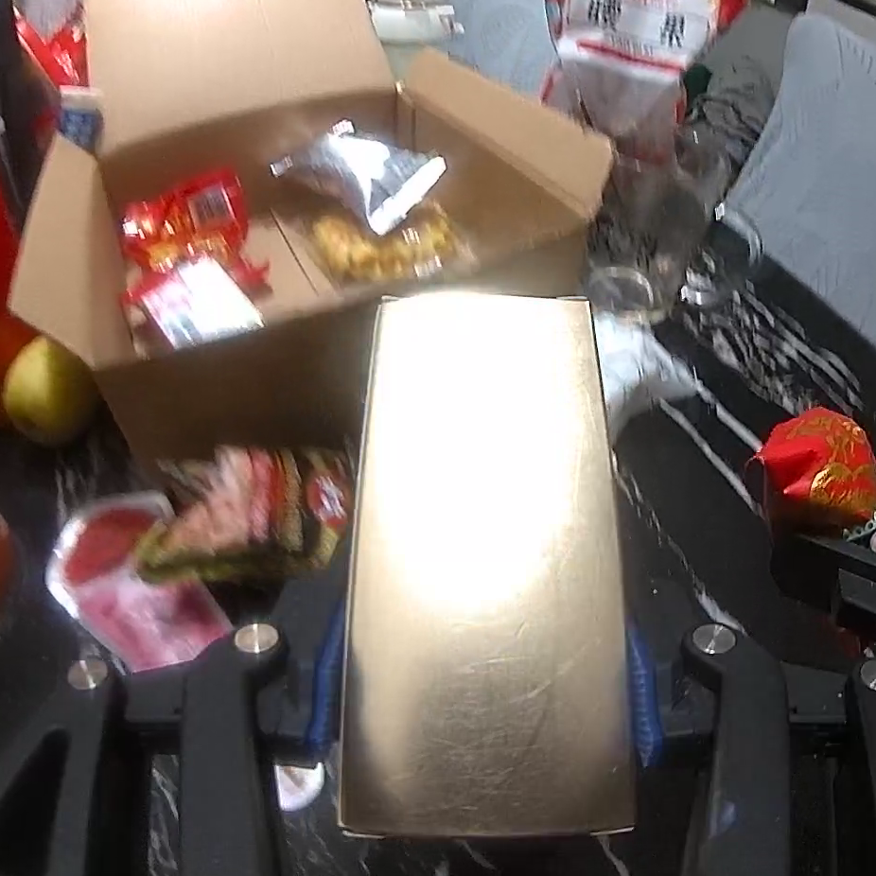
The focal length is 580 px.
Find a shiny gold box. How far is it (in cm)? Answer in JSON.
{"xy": [488, 653], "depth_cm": 8.3}
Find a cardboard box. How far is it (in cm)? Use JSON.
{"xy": [231, 38], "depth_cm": 35.4}
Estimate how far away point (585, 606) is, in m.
0.09
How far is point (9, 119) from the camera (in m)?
0.27
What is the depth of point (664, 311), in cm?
35.4
